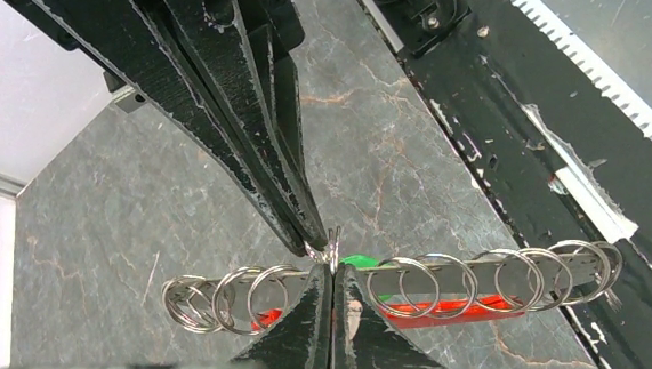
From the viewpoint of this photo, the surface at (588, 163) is 36.2 centimetres away.
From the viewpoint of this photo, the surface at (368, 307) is 10.7 centimetres away.
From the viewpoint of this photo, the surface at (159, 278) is 60.0 centimetres away.
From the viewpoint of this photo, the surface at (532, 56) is 42.3 centimetres away.
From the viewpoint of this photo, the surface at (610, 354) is 31.0 centimetres away.
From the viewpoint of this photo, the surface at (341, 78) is 55.0 centimetres away.
